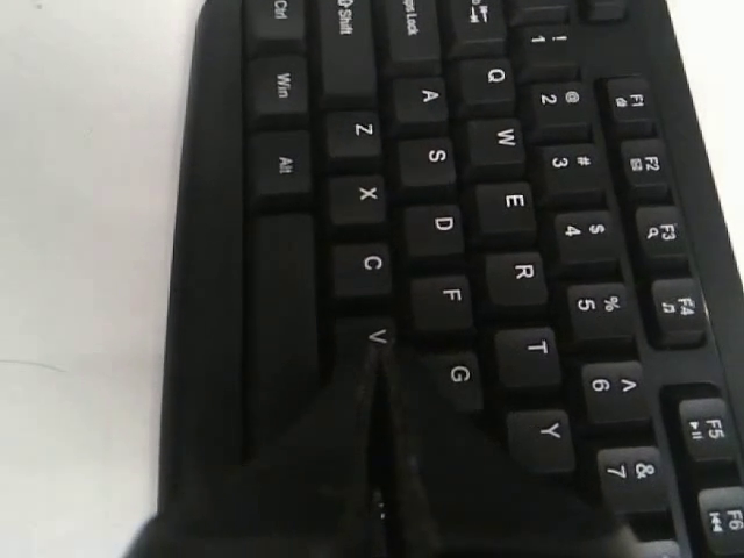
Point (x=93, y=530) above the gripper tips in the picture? no
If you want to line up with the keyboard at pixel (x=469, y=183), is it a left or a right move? right
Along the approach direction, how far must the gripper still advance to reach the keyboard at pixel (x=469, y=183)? 4.8 cm
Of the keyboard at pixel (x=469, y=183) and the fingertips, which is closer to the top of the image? the keyboard at pixel (x=469, y=183)
